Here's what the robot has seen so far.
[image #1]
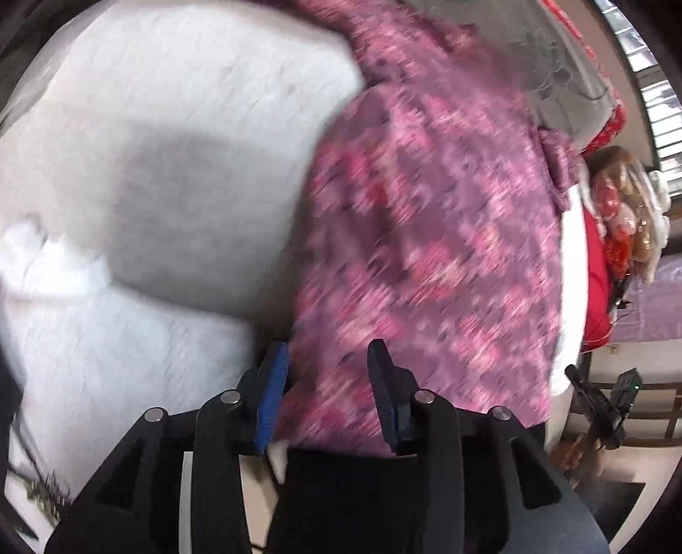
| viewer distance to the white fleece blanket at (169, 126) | 12.7 cm |
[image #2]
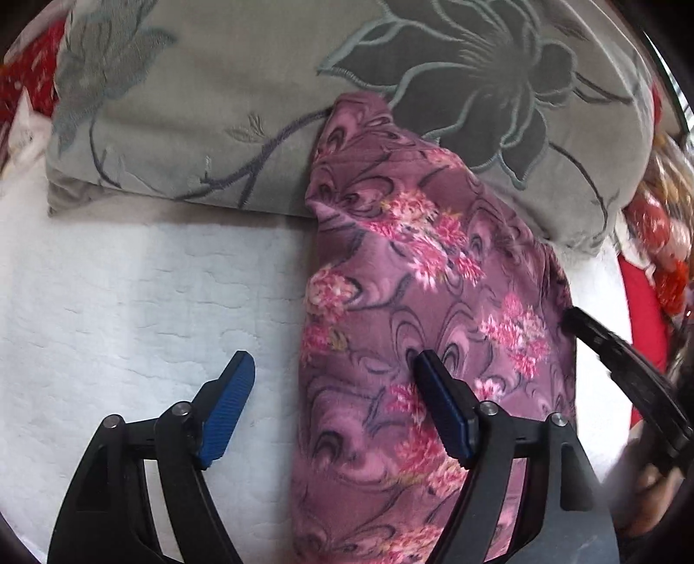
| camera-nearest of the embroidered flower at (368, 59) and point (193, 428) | point (193, 428) |
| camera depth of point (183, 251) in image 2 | 16.2 cm |
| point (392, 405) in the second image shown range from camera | 10.3 cm |
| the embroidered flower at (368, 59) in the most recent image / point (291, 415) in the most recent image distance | 20.9 cm |
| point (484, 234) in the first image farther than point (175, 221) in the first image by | 8.4 cm |
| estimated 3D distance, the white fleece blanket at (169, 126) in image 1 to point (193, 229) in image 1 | 7.6 cm |
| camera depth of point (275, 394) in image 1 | 8.7 cm |
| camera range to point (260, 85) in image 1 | 15.3 cm |
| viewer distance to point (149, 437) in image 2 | 6.1 cm |
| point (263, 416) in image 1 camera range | 7.3 cm |
